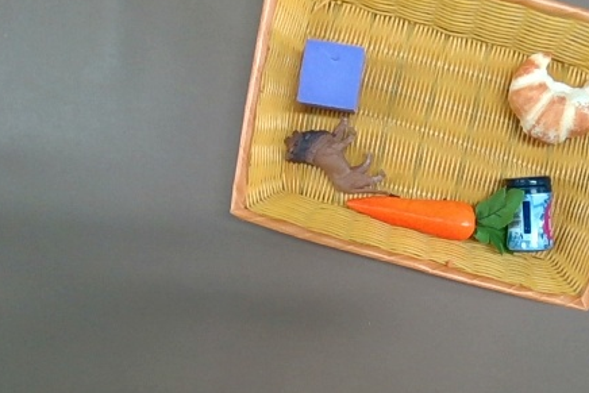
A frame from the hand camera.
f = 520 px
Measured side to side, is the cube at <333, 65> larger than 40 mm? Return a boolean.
True

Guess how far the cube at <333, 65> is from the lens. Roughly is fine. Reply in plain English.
That's 520 mm.

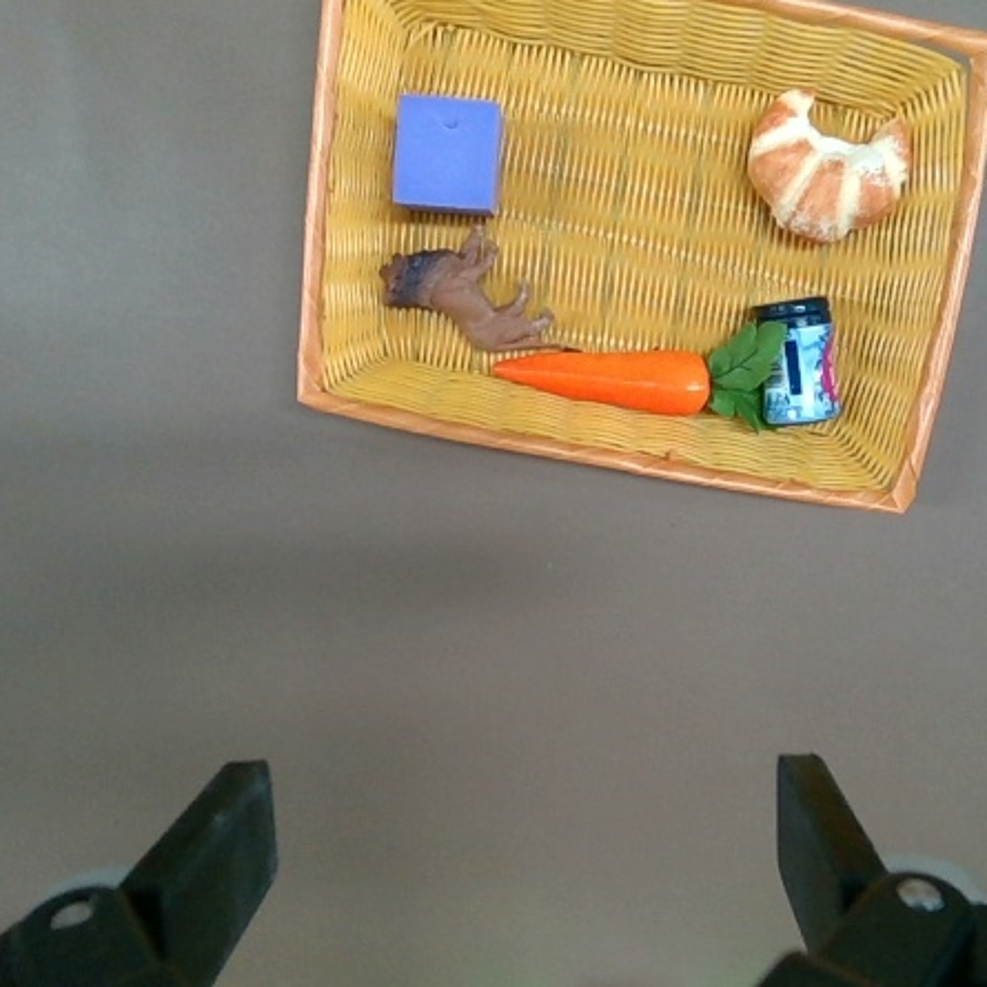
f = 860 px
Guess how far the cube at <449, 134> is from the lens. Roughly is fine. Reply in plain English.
That's 501 mm.

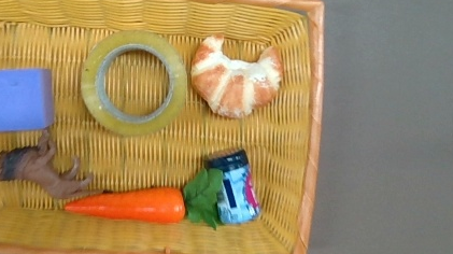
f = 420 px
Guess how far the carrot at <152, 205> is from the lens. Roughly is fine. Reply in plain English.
That's 474 mm.

